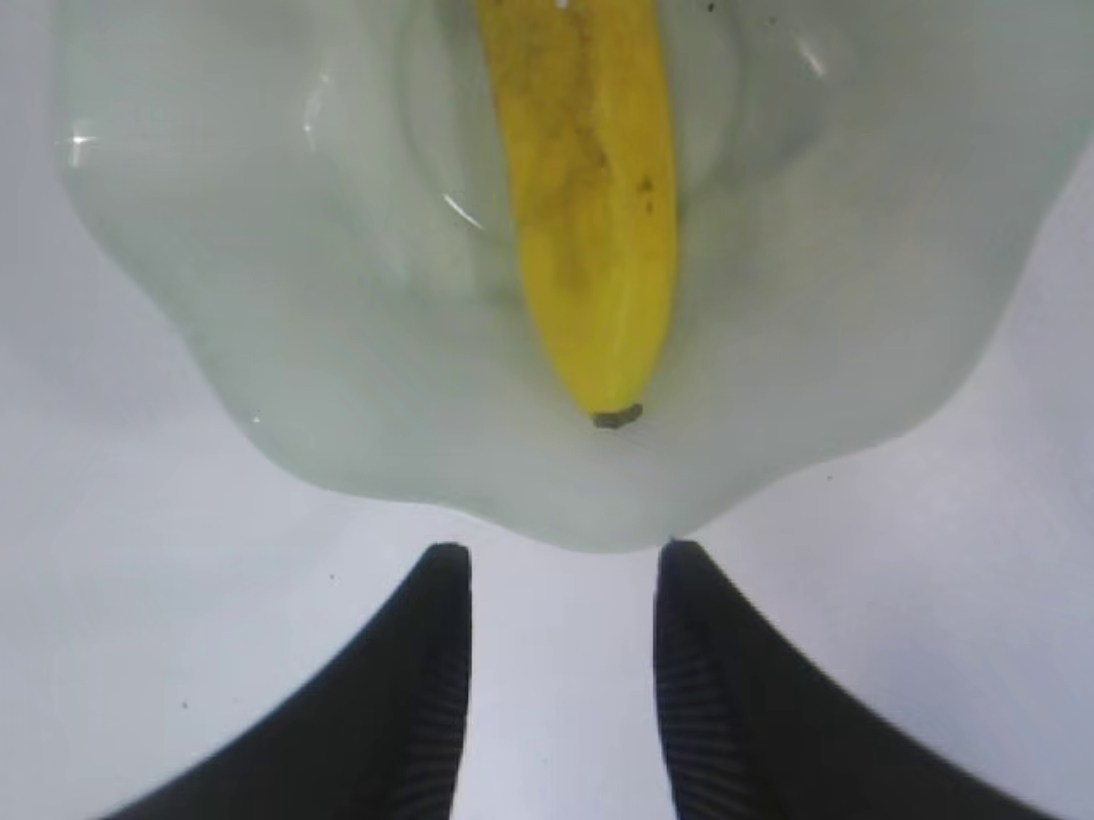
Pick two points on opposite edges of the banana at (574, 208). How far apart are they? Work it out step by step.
True size ≈ 3.7 cm
Opposite edges: (514, 218), (673, 194)
Size in pixels = √((673 − 514)² + (218 − 194)²) = 161 px
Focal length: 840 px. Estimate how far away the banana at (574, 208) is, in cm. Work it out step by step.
Distance from the camera = focal length × true size / size in pixels = 840 × 3.7 / 161 = 19.3 cm
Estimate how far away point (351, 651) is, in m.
0.09
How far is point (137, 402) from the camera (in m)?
0.23
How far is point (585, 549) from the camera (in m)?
0.24
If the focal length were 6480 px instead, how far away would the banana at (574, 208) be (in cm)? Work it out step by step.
Distance from the camera = focal length × true size / size in pixels = 6480 × 3.7 / 161 = 148.9 cm
